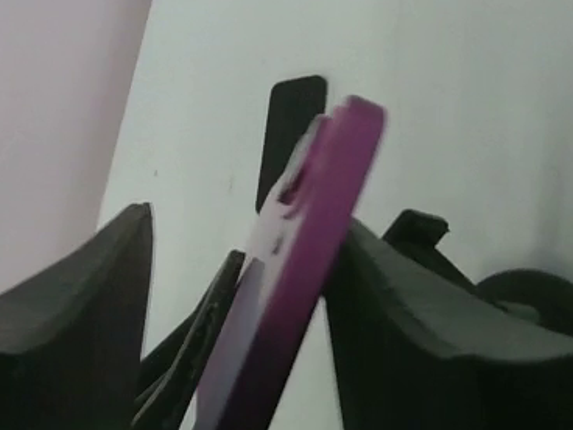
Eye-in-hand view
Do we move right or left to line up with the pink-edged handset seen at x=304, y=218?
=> Right.
